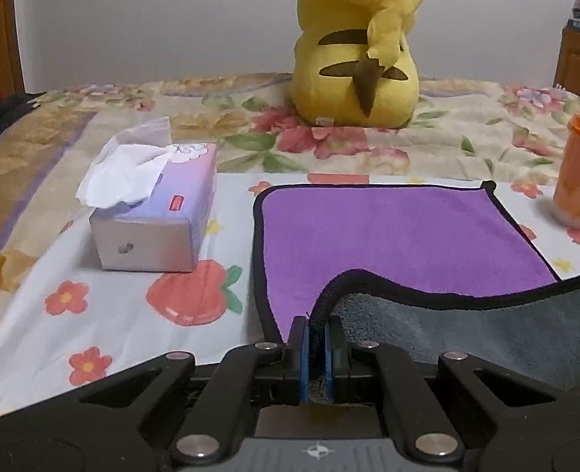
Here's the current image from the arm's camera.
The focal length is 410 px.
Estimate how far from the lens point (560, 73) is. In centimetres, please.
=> 156.5
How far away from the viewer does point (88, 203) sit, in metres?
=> 0.301
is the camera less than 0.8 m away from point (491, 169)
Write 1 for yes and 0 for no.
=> 1
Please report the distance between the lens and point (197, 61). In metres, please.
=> 1.568
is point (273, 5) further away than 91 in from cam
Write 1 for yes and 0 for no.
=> 0
